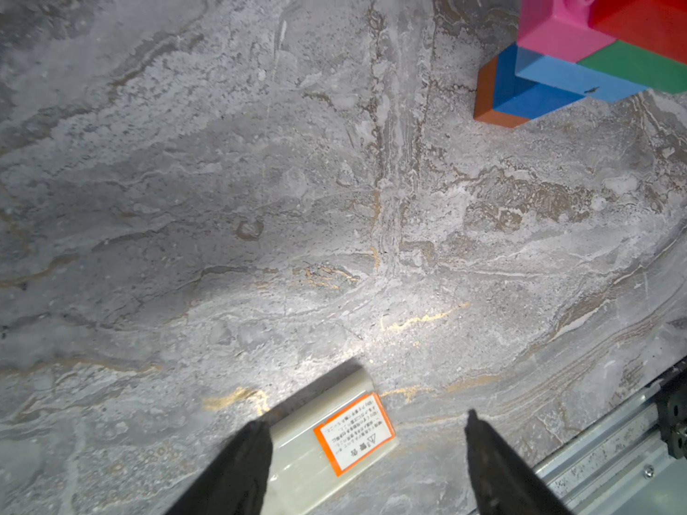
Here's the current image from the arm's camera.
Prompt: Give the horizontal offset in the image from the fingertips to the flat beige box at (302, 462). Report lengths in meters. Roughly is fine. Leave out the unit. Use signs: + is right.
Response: -0.04

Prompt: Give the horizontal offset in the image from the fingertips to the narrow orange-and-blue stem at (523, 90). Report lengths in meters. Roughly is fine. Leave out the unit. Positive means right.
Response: 0.08

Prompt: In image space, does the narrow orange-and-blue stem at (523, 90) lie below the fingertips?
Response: no

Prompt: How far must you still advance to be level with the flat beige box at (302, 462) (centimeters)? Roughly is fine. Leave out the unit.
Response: 5

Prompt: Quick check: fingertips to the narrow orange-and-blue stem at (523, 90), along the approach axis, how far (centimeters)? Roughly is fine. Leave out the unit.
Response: 13

